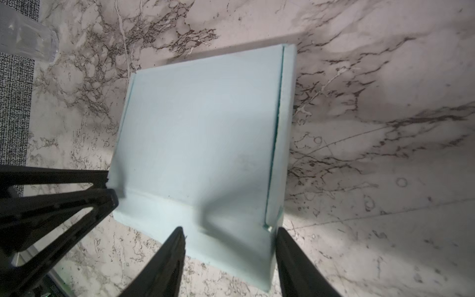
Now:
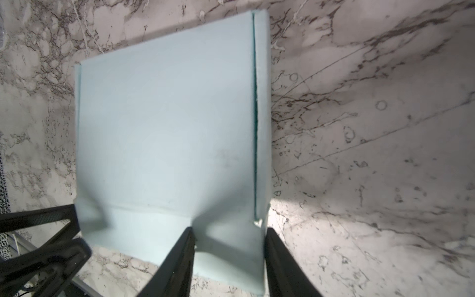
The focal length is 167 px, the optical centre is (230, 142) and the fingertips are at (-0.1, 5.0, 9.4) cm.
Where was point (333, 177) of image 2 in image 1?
[351, 242]
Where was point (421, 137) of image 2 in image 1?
[442, 221]
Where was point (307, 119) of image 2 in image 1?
[328, 181]
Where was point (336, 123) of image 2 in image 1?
[356, 190]
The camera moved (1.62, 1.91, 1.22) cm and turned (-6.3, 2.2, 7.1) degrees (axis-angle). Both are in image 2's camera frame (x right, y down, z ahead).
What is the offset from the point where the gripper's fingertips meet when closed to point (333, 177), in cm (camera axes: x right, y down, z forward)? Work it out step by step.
Same point in image 1: (351, 242)
Lens distortion: small, but non-square pixels can throw off triangulation
Estimated depth ≈ 11.4 cm
Right of the camera ≈ 7.1 cm
Down from the camera ≈ 2.2 cm
From the fingertips = (right, down, depth) − fingertips = (7.1, 2.2, 11.4) − (-0.1, 5.0, 9.4) = (7.2, -2.8, 2.0) cm
Between the fingers? no
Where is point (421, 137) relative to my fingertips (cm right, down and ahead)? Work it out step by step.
Same point in image 1: (442, 221)
Lens distortion: small, but non-square pixels can throw off triangulation
Estimated depth ≈ 9.3 cm
Right of the camera = (x − centre x) × depth / focal length = (421 − 230) × 9.3 / 167 = 10.6 cm
Down from the camera = (y − centre y) × depth / focal length = (137 − 142) × 9.3 / 167 = -0.3 cm
From the fingertips = (right, down, depth) − fingertips = (10.6, -0.3, 9.3) − (-0.1, 5.0, 9.4) = (10.7, -5.3, -0.1) cm
Between the fingers? no
